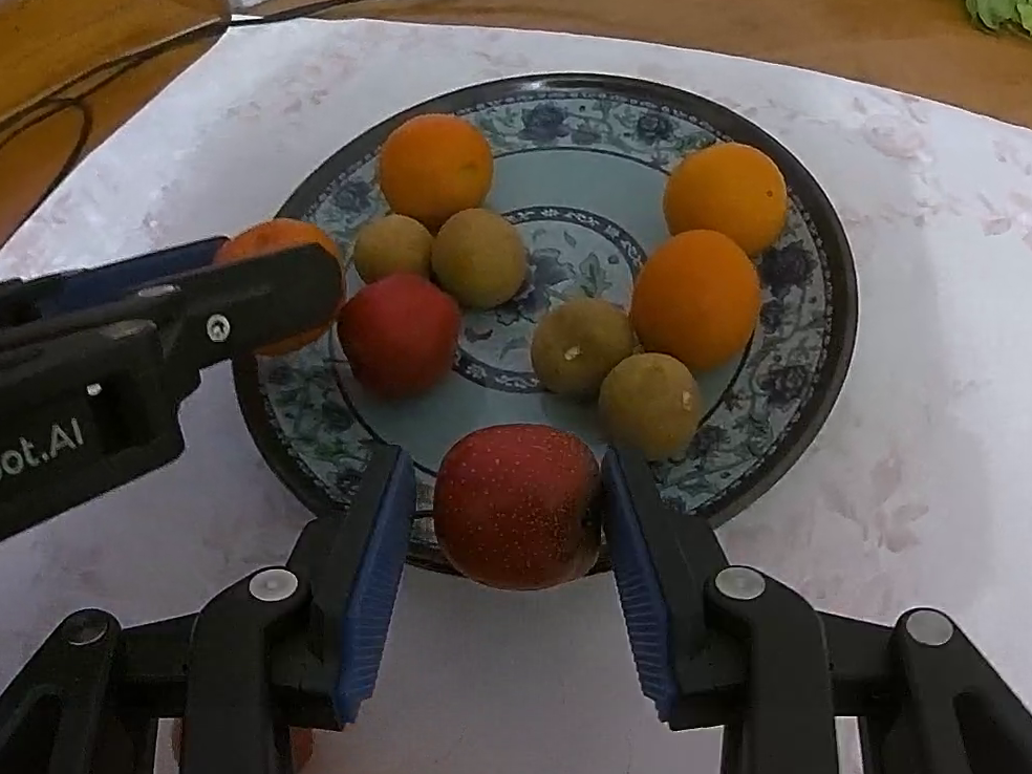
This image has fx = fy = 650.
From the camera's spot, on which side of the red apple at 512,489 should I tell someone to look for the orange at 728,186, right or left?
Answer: Right.
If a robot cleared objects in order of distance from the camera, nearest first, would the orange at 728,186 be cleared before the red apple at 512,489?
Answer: No.
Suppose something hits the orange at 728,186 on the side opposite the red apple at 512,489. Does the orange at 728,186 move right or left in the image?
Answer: Left.
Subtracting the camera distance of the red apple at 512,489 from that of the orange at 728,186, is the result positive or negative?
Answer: Positive.
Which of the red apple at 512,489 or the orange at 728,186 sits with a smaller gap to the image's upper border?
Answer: The orange.
